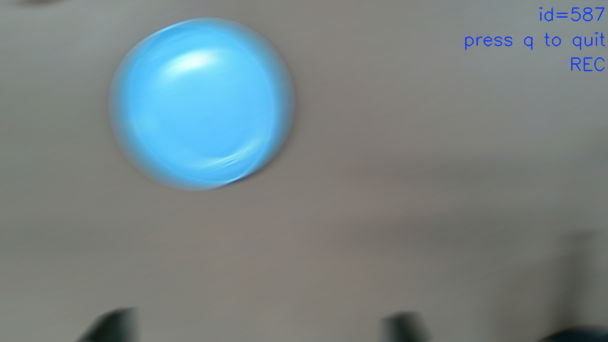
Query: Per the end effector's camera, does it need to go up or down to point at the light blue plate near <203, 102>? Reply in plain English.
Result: To point right at the light blue plate near <203, 102>, the image-frame shift for the gripper is up.
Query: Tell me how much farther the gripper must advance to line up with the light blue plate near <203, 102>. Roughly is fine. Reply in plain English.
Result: Moving straight along its axis, the tool tip reaches the level of the light blue plate near <203, 102> after 15 inches.
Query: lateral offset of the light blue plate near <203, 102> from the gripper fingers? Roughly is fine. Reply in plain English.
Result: The side-to-side move that centers the gripper on the light blue plate near <203, 102> is 4 inches to the left.
